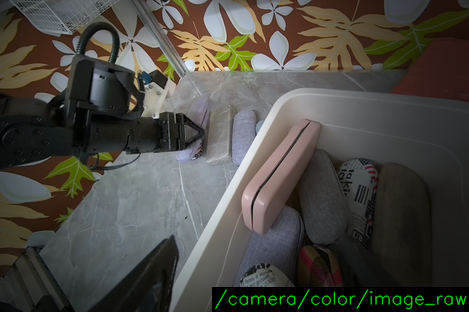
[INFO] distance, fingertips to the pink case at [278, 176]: 0.125 m
